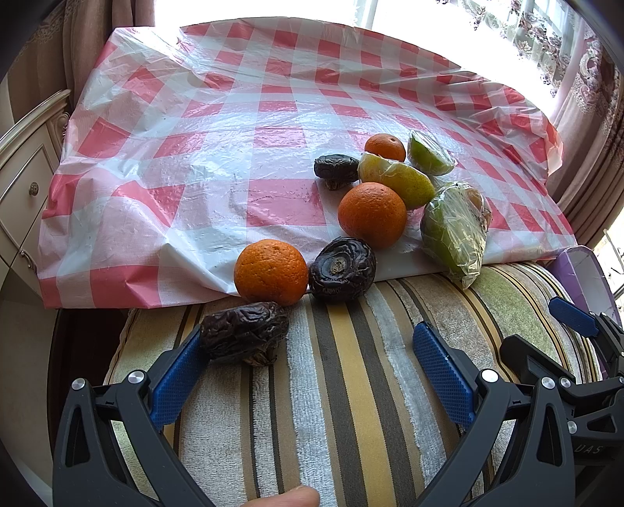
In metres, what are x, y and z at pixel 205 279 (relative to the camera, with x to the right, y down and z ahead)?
(-0.060, 0.011, 0.125)

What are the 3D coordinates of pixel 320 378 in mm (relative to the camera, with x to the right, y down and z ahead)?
(3, 50, 91)

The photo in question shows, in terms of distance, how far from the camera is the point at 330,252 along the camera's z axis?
0.14m

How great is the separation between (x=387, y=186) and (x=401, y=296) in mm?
68

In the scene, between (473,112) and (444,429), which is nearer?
(444,429)

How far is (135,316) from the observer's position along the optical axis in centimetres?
11.6

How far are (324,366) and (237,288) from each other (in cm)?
5.6

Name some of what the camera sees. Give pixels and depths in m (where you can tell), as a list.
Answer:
- striped cushion (351, 390): 0.086 m
- cream cabinet (23, 176)
- red-checked cloth (218, 129): 0.242 m

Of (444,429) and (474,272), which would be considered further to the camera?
(474,272)

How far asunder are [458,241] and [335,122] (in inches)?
9.44

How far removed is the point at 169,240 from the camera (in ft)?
0.38

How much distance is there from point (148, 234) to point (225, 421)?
0.346ft

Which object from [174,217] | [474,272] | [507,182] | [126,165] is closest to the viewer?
[474,272]

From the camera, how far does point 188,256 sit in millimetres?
121

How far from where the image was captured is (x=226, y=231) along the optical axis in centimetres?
15.2

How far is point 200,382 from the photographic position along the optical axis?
3.53 inches

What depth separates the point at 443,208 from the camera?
0.13m

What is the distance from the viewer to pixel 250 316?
87mm
